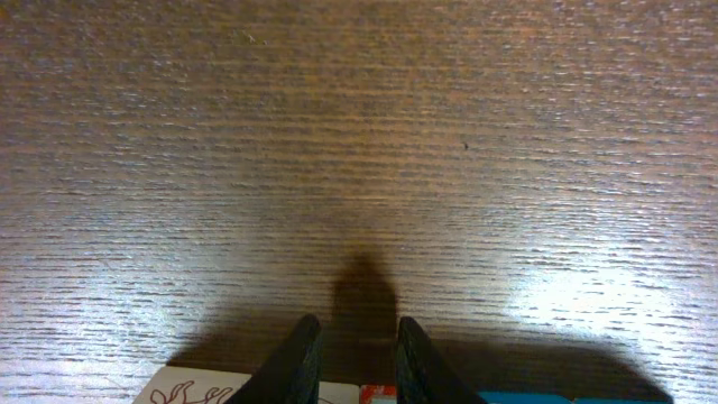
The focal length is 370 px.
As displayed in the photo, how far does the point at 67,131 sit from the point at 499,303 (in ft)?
0.395

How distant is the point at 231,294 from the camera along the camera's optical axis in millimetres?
102

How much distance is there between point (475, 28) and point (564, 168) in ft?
0.127

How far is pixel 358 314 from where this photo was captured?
0.101 m

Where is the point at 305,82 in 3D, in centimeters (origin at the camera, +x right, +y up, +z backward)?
(-1.2, 2.7, -8.4)

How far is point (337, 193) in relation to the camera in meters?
0.091

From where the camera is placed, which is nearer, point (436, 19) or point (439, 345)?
point (436, 19)

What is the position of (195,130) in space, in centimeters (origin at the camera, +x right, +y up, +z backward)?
(-3.9, 1.7, -8.9)

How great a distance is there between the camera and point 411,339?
78mm

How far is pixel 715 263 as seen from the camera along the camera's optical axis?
0.090 metres

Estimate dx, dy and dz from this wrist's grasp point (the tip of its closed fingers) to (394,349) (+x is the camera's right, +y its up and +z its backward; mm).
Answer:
(11, -8, -9)

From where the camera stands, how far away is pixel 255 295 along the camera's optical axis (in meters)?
0.101

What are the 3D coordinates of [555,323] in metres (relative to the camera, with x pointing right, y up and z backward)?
(0.054, -0.033, -0.098)

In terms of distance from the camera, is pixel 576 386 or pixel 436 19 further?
pixel 576 386

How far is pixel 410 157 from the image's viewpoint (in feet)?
0.288

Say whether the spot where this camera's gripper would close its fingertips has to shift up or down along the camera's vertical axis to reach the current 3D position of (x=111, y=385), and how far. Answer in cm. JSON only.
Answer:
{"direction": "down", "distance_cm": 2.4}

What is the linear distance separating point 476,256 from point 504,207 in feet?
0.048

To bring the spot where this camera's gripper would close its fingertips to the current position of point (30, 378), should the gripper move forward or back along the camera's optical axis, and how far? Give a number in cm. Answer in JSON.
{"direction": "forward", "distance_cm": 2.1}

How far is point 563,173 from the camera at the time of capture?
8.6 cm

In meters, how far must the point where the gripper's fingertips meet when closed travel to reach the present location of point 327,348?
0.015

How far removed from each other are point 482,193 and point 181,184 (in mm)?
76

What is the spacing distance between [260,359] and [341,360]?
0.024m

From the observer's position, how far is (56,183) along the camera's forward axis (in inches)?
3.76
